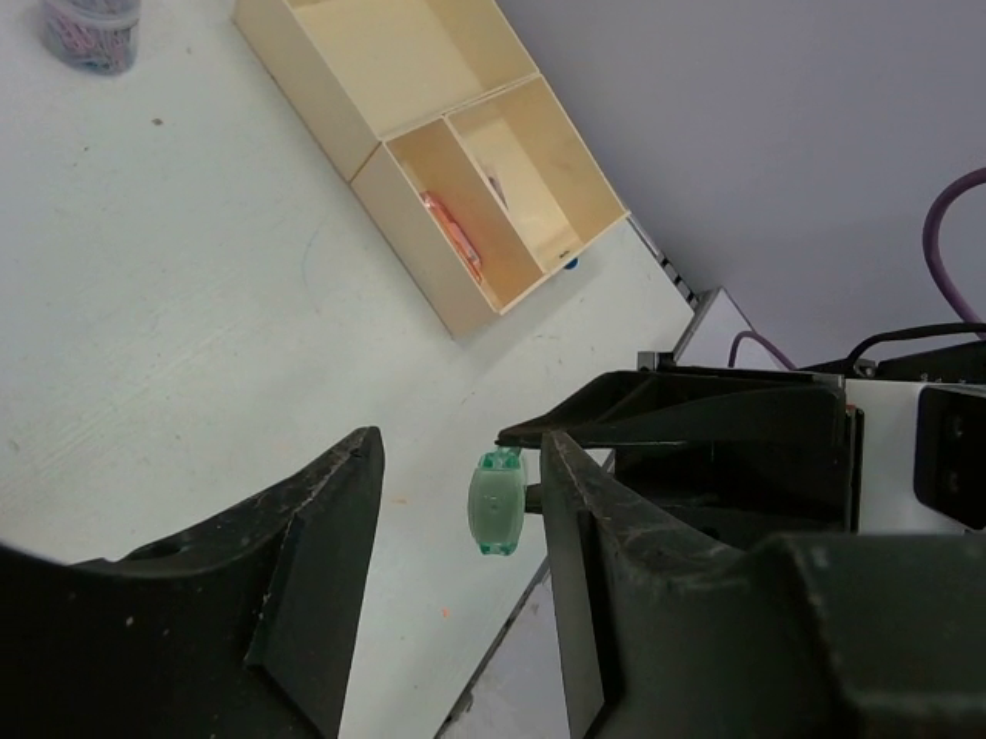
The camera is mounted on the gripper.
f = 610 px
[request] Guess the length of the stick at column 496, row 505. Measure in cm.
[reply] 2.8 centimeters
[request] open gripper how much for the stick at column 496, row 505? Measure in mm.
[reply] 15 millimeters
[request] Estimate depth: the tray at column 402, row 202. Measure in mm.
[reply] 494 millimeters
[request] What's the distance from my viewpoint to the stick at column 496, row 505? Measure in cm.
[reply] 15.5 centimeters
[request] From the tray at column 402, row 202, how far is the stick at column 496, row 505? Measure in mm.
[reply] 387 millimeters
